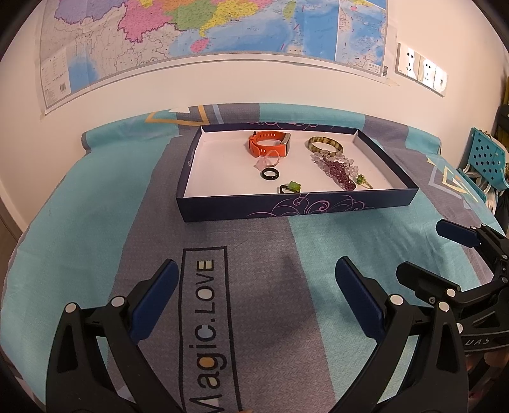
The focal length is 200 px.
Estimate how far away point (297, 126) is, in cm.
31.7
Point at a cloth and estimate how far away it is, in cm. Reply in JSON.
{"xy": [292, 344], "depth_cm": 10.9}
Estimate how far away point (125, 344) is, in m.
0.040
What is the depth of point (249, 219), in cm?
19.4
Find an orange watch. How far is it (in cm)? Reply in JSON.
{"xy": [258, 149], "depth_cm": 26.3}
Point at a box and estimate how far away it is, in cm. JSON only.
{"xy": [221, 184], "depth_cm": 22.9}
